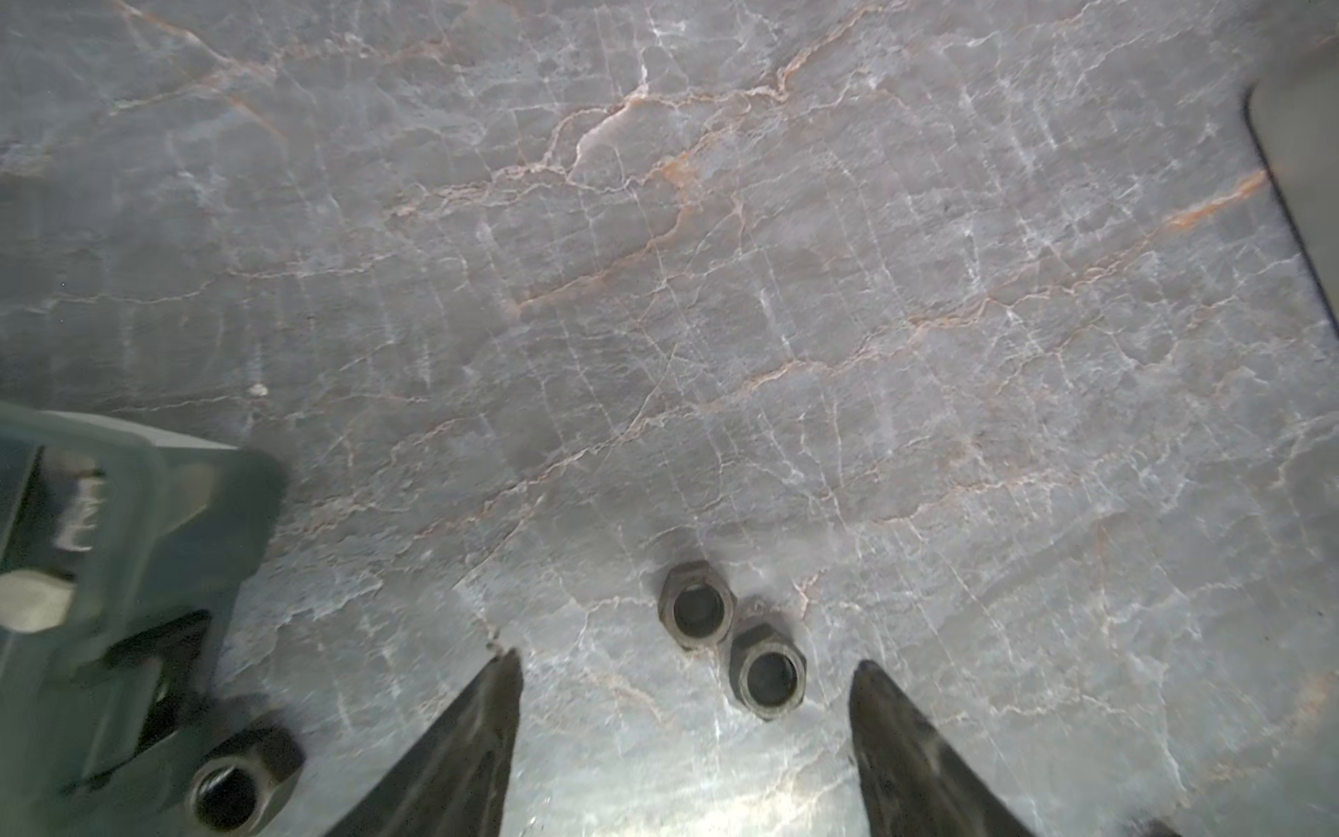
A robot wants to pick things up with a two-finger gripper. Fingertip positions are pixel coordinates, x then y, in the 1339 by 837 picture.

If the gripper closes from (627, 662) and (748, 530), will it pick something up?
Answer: Yes

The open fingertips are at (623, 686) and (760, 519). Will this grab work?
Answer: Yes

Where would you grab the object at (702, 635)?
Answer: [[626, 633], [757, 566]]

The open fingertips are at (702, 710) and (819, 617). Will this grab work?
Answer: Yes

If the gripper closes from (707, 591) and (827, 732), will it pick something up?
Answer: No

